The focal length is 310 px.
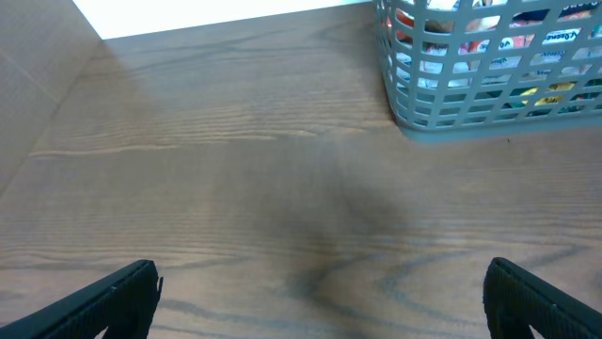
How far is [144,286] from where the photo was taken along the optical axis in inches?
3.49

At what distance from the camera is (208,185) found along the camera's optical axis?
0.438m

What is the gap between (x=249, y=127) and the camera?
48.8 cm

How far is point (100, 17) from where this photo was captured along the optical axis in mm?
684

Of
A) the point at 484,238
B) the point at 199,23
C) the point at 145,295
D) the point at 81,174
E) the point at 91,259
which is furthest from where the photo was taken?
the point at 199,23

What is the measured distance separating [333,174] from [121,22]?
636 mm

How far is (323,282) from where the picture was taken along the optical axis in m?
0.341

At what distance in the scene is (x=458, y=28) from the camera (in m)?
0.251

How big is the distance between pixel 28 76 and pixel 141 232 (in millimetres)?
399

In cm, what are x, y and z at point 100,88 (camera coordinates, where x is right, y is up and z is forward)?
(-41.3, 16.6, 61.5)

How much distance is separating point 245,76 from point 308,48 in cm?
13.3

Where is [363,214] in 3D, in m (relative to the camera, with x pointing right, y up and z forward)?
(0.074, -0.055, 0.378)

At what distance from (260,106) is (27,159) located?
421 millimetres

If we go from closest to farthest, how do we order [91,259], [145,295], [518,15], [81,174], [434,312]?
1. [145,295]
2. [518,15]
3. [434,312]
4. [91,259]
5. [81,174]

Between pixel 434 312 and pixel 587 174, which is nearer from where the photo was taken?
pixel 434 312

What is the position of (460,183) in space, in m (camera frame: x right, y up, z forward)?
(0.196, -0.017, 0.380)

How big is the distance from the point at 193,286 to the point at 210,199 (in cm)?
11.7

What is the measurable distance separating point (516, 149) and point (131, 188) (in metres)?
0.543

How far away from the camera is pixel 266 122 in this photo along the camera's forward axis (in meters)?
0.487

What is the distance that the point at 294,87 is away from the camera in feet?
1.718

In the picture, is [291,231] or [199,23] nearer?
[291,231]

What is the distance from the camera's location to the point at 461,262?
0.330m

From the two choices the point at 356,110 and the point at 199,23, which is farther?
the point at 199,23
